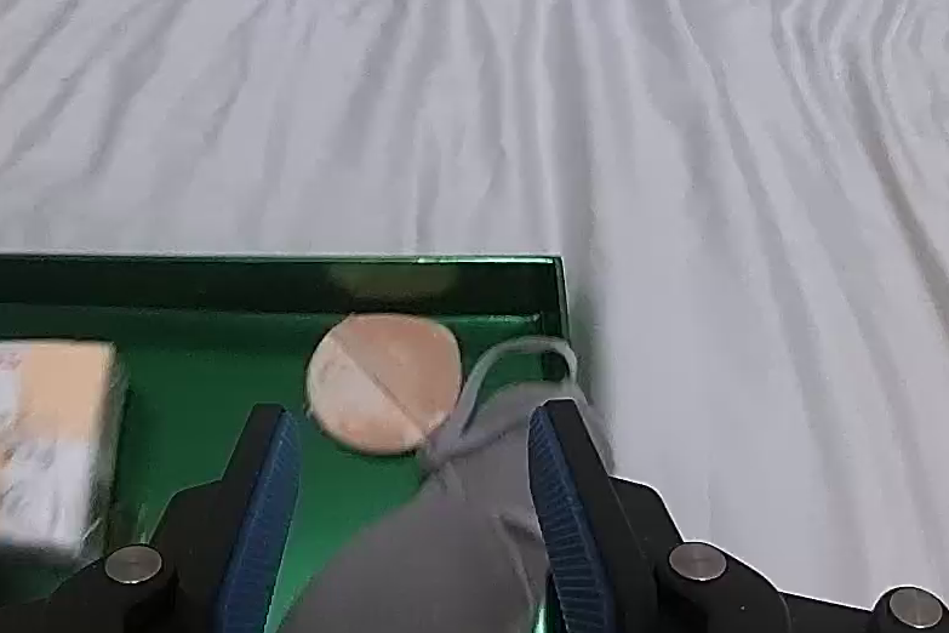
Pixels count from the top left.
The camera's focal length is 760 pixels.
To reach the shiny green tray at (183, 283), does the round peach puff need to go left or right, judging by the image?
left
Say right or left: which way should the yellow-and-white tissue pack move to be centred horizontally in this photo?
right
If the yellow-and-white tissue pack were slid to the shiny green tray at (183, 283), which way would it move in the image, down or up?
up
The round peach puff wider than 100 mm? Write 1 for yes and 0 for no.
0
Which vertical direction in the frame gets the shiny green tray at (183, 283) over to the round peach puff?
down
